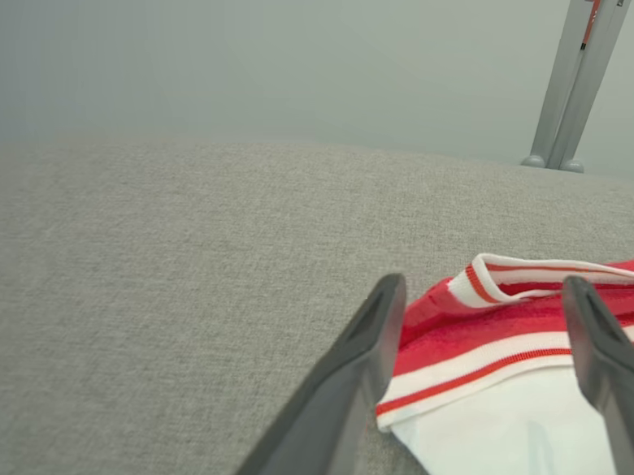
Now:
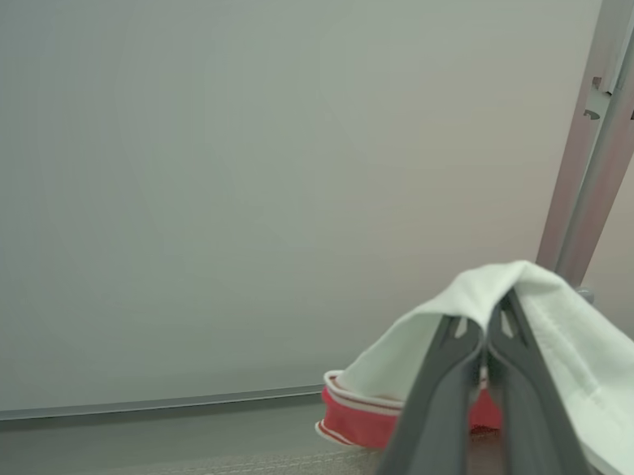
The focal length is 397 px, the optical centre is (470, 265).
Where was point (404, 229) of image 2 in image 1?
[433, 74]
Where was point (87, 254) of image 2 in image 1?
[212, 71]
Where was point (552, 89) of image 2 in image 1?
out of view
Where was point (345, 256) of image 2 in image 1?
[389, 93]
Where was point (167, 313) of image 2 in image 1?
[257, 129]
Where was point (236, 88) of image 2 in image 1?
out of view
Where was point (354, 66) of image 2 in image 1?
out of view
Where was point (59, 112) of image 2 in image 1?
out of view
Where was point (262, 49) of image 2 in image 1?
out of view
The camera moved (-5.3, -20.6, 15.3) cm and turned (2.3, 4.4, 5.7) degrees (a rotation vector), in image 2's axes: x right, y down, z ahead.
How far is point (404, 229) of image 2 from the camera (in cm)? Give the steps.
Match in image 1: (433, 74)
Lens distortion: small
Without the rotation = (433, 74) rotated by (-2.3, -4.4, -5.7) degrees = (385, 97)
Shift in y = 97 − 229 = -132 px
Pixels from centre = 97 − 265 = -168 px
Depth = (focal length × move down − pixels from centre × move ahead) / shift = (397 × (-20.6) − (-168) × 15.3) / (-132) = (-8178.2 − (-2570.4)) / (-132) = -5607.8 / (-132) = 42.5 cm
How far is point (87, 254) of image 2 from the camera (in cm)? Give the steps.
Match in image 1: (212, 71)
Lens distortion: too large to triangulate
Depth by eye ≈ 38.1 cm
